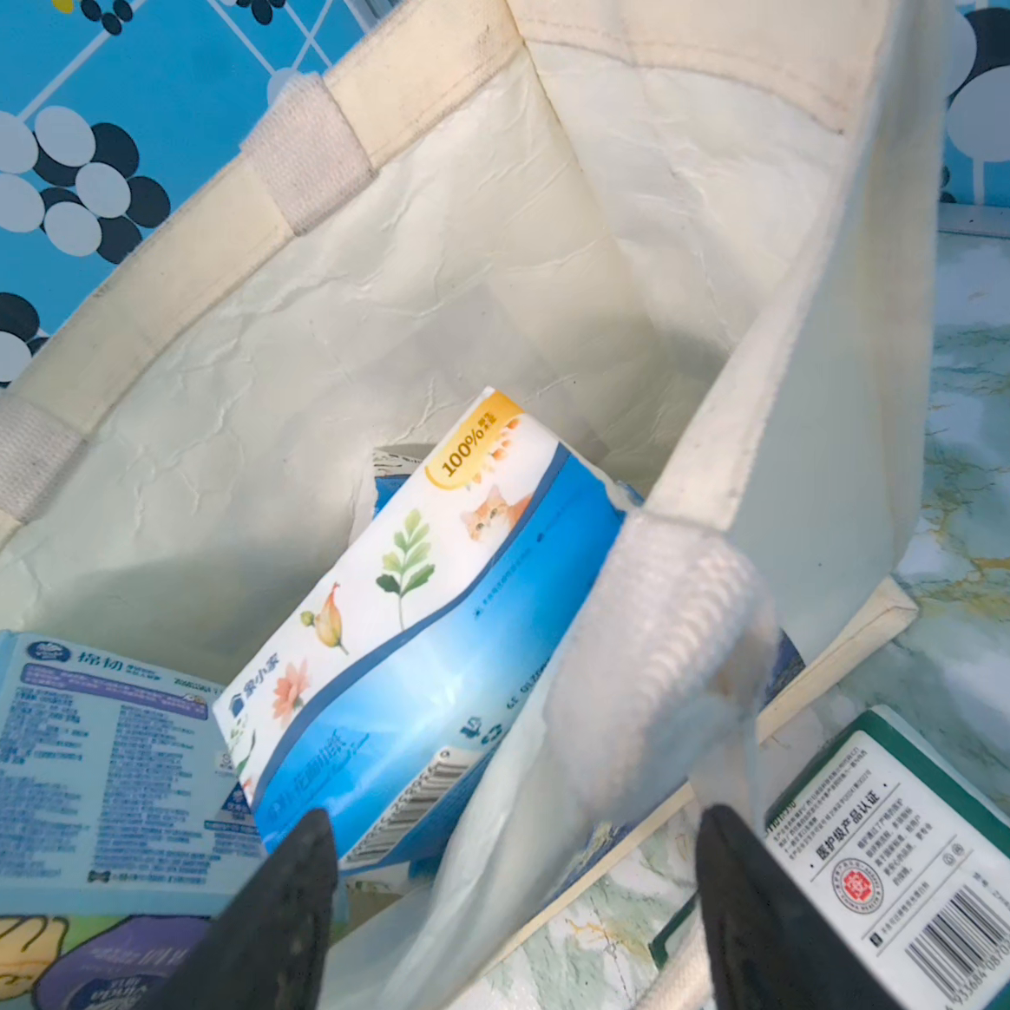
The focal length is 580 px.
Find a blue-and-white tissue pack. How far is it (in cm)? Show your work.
Position in the image: (366, 713)
Endpoints: (268, 848), (586, 464)
Apparent size = √((586 - 268)² + (848 - 464)²) = 499 px
Actual size ≈ 13.3 cm
Depth = focal length × actual size / apparent size = 580 × 13.3 / 499 = 15.5 cm
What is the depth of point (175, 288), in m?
0.18
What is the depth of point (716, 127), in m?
0.14
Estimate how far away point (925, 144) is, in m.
0.10
